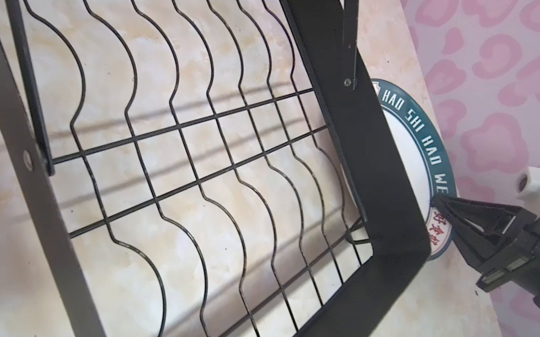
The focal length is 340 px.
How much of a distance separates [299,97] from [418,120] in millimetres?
228

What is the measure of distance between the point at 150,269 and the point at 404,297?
324 mm

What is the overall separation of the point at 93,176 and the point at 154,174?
4.1 centimetres

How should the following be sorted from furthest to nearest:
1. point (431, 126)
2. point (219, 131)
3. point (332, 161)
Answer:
point (431, 126)
point (332, 161)
point (219, 131)

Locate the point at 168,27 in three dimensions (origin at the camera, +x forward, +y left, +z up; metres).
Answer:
(0.253, 0.078, 0.100)

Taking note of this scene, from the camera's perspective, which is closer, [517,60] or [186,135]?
[186,135]

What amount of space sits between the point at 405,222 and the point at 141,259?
0.251 m

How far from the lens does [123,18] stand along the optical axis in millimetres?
226

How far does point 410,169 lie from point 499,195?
249 millimetres

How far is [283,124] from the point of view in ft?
1.055

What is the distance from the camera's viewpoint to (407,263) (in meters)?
0.340

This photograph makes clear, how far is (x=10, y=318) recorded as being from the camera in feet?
0.450

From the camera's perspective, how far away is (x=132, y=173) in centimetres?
20.1

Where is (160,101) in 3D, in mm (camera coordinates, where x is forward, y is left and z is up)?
(229, 78, 44)

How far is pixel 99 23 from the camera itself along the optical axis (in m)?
0.212

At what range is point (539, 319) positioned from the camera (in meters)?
0.627

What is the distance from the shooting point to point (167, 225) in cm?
21.1

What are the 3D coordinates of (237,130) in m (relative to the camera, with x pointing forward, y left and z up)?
(0.278, 0.029, 0.028)

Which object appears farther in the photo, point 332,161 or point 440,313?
point 440,313

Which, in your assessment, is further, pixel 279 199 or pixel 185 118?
pixel 279 199

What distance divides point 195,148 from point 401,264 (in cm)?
22.0

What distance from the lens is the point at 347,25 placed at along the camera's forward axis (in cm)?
30.7

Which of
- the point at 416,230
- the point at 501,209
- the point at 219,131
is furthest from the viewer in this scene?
the point at 501,209
